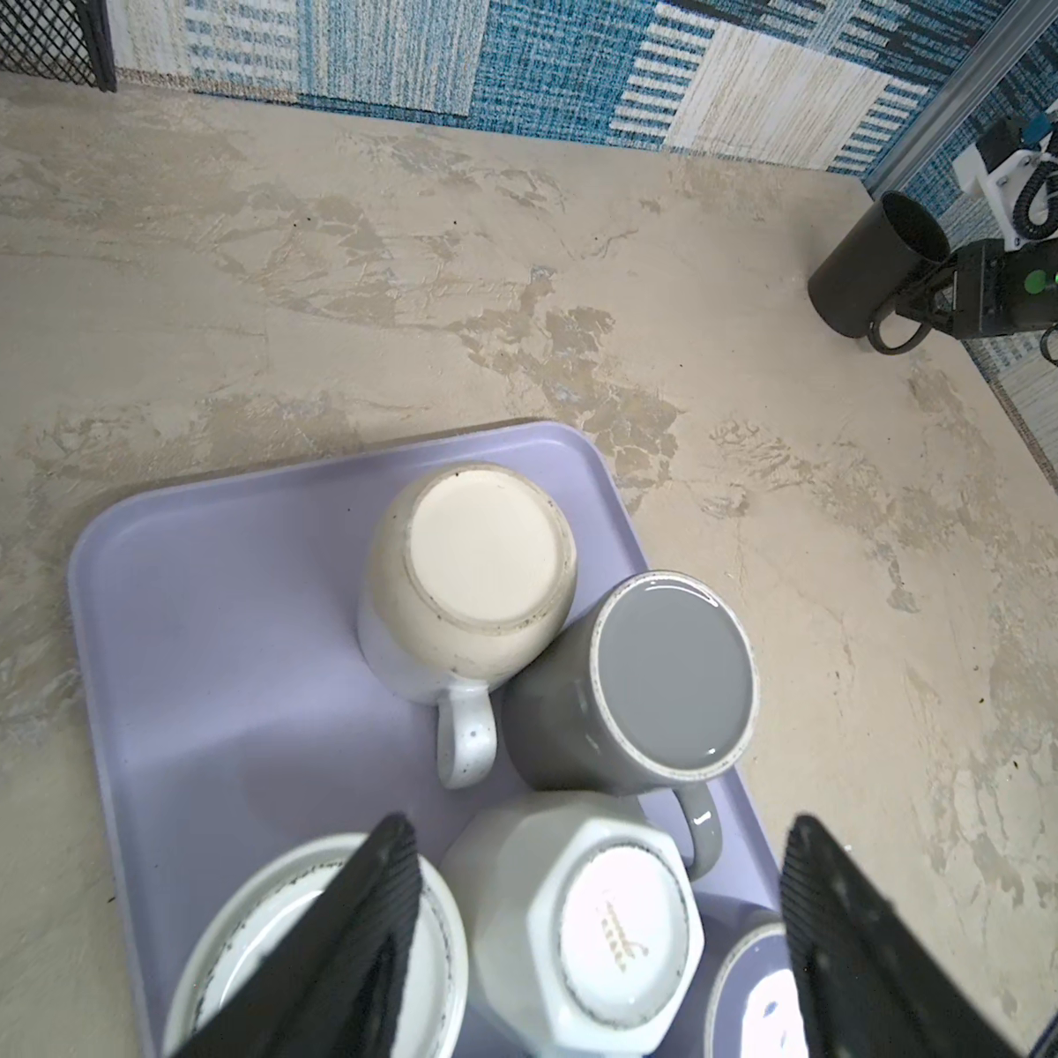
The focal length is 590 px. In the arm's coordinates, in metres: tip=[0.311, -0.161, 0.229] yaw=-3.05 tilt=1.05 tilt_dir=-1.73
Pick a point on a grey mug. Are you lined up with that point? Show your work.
Grey mug: pixel (632, 707)
Spot straight below the gripper: (415, 876)
Gap right in the image ≈ 0.054 m
Gap up in the image ≈ 0.047 m
Image right, in the arm's axes = (cos(yaw), sin(yaw)) = (cos(-3.05), sin(-3.05)) = (-0.996, -0.091)
Image up, in the arm's axes = (-sin(yaw), cos(yaw)) = (0.091, -0.996)
Move = gap right × image right + gap up × image up = 0.054 × (-0.996, -0.091) + 0.047 × (0.091, -0.996) = (-0.050, -0.052) m
Goal = tip + move = (0.311, -0.161) + (-0.050, -0.052) = (0.261, -0.213) m
Length of the move = √((-0.050)² + (-0.052)²) = 0.072 m
Lined up (within 0.02 m)? 0.072 ≥ 0.02, so no
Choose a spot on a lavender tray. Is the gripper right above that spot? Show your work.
Lavender tray: pixel (256, 743)
Spot straight below the gripper: (415, 876)
Gap right in the image ≈ -0.075 m
Gap up in the image ≈ 0.047 m
Image right, in the arm's axes = (cos(yaw), sin(yaw)) = (cos(-3.05), sin(-3.05)) = (-0.996, -0.091)
Image up, in the arm's axes = (-sin(yaw), cos(yaw)) = (0.091, -0.996)
Move = gap right × image right + gap up × image up = -0.075 × (-0.996, -0.091) + 0.047 × (0.091, -0.996) = (0.079, -0.040) m
Goal = tip + move = (0.311, -0.161) + (0.079, -0.040) = (0.390, -0.201) m
Length of the move = √(0.079² + (-0.040)²) = 0.089 m
Lined up (within 0.02 m)? 0.089 ≥ 0.02, so no
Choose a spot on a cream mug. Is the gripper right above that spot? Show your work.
Cream mug: pixel (467, 592)
Spot straight below the gripper: (415, 876)
Gap right in the image ≈ -0.007 m (measured parallel to the ground, though from here the point appears right of the landing spot)
Gap up in the image ≈ 0.087 m
Image right, in the arm's axes = (cos(yaw), sin(yaw)) = (cos(-3.05), sin(-3.05)) = (-0.996, -0.091)
Image up, in the arm's axes = (-sin(yaw), cos(yaw)) = (0.091, -0.996)
Move = gap right × image right + gap up × image up = -0.007 × (-0.996, -0.091) + 0.087 × (0.091, -0.996) = (0.015, -0.086) m
Goal = tip + move = (0.311, -0.161) + (0.015, -0.086) = (0.326, -0.247) m
Length of the move = √(0.015² + (-0.086)²) = 0.087 m
Lined up (within 0.02 m)? 0.087 ≥ 0.02, so no
